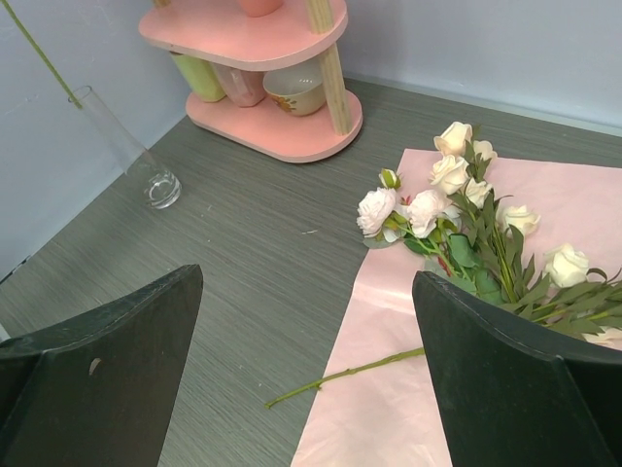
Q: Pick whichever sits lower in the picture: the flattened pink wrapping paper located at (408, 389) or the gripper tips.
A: The flattened pink wrapping paper located at (408, 389).
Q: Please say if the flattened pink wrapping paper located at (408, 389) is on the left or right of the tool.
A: Right.
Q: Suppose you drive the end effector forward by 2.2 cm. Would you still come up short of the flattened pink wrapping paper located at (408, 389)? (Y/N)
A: Y.
